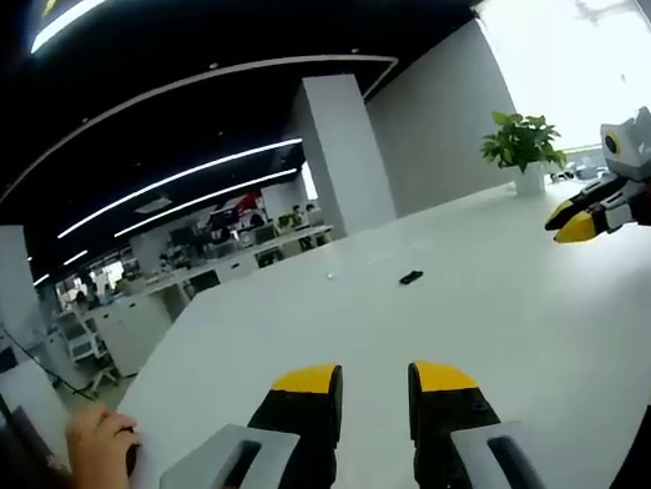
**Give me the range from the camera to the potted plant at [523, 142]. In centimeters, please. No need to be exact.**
75 centimeters

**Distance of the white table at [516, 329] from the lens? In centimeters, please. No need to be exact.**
18 centimeters

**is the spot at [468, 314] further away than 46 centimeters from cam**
nope

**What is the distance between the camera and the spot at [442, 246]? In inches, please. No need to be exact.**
21 inches

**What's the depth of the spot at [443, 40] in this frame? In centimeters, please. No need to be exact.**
220 centimeters

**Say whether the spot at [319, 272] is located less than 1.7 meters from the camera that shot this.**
yep

